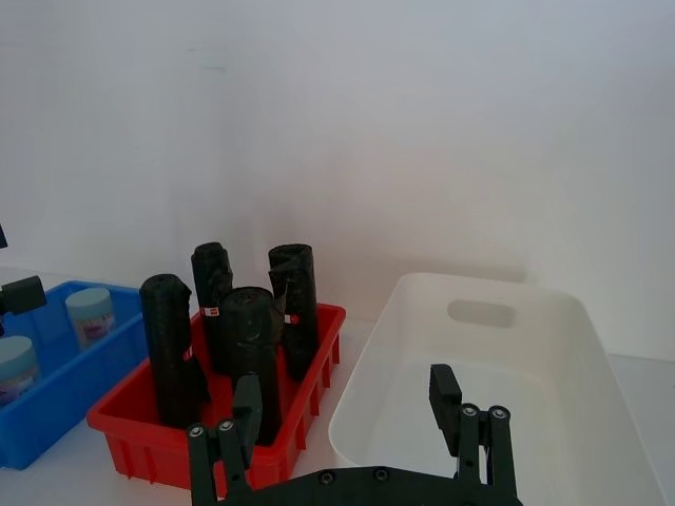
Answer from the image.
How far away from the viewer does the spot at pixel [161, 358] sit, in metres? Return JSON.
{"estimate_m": 0.380}
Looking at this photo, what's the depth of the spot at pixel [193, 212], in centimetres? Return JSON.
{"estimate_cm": 64.2}
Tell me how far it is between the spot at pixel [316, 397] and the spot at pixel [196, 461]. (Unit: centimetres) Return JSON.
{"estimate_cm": 31.3}
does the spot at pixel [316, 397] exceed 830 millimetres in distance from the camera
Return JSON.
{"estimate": false}
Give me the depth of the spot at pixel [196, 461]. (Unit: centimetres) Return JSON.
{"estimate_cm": 12.9}
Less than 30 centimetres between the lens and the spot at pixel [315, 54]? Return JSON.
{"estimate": false}
